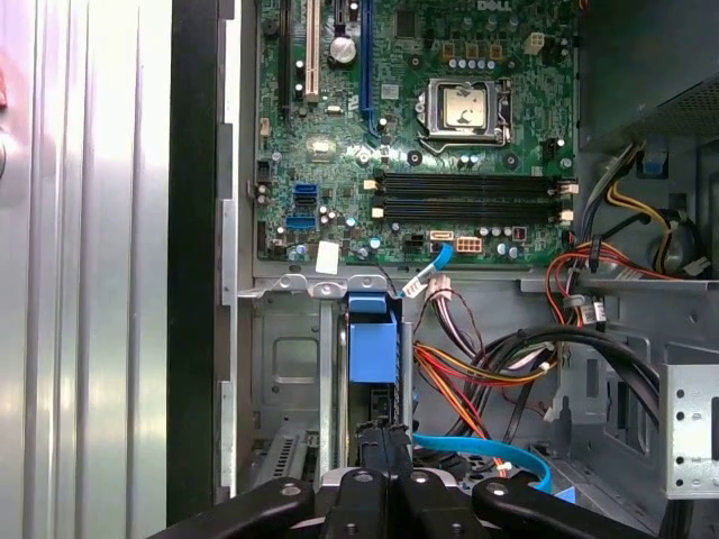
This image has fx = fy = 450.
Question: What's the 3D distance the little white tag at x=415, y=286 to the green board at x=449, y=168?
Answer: 4.3 in

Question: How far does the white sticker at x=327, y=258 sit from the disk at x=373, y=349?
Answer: 4.0 in

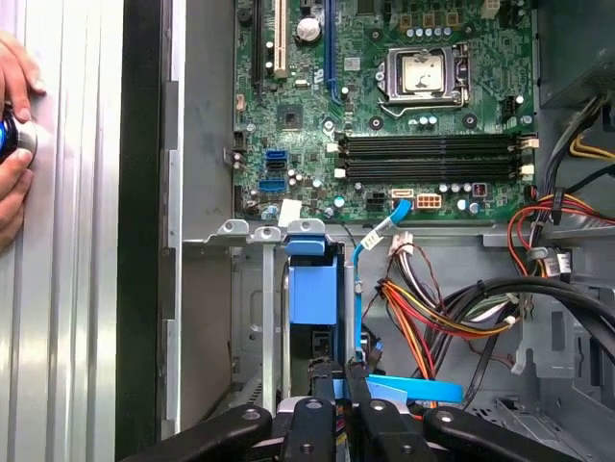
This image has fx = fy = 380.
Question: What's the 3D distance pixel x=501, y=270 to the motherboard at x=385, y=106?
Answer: 6.5 in

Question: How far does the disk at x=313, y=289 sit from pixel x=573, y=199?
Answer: 8.3 in

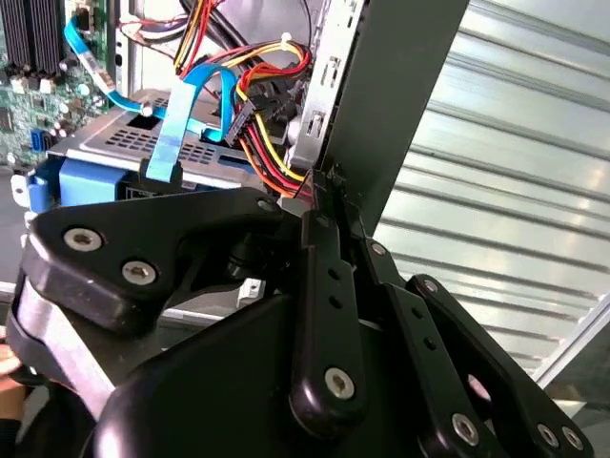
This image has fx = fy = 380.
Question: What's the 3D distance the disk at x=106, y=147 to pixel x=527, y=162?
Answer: 14.4 in

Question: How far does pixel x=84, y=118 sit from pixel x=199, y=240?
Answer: 11.1 in

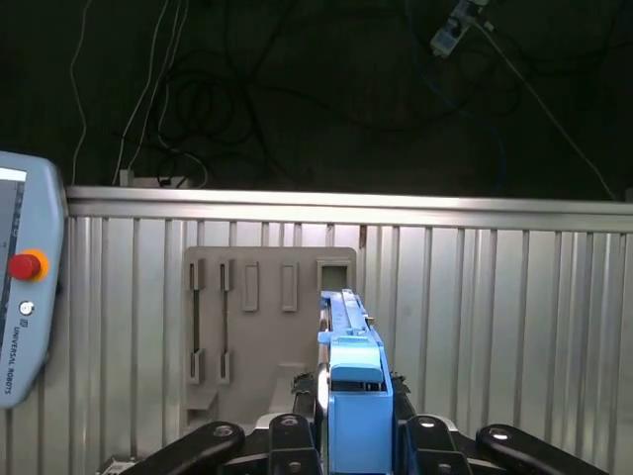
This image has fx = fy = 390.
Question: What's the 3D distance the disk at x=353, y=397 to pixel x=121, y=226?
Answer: 17.3 in

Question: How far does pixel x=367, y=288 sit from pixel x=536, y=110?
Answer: 45.1 in

